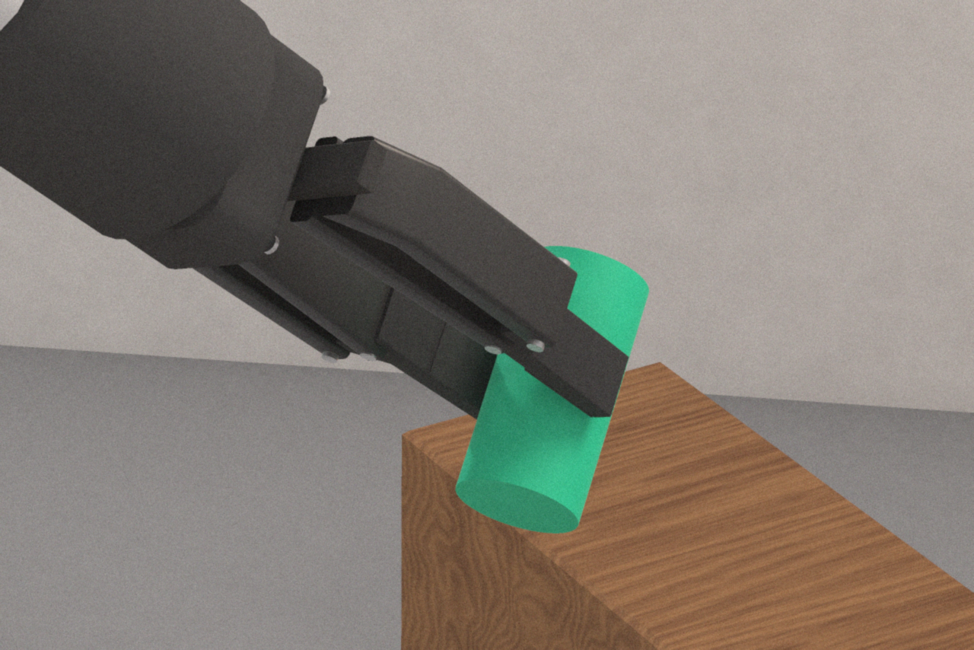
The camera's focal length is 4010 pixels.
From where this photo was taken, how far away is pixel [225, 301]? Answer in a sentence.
The camera depth at pixel [225, 301] is 3.359 meters.
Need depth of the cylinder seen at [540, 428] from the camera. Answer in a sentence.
The depth of the cylinder seen at [540, 428] is 1.075 meters.
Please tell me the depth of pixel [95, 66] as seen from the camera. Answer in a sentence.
The distance between the camera and pixel [95, 66] comes out to 0.944 meters.
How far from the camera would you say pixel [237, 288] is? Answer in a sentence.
The distance between the lens and pixel [237, 288] is 1.065 meters.
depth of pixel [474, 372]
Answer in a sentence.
Seen from the camera, pixel [474, 372] lies at a depth of 1.100 meters.
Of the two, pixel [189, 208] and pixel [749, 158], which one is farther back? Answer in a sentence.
Of the two, pixel [189, 208] and pixel [749, 158], the farther is pixel [749, 158].
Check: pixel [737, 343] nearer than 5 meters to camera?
yep
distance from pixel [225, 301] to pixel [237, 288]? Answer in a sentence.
The estimated distance from pixel [237, 288] to pixel [225, 301] is 2.299 meters.
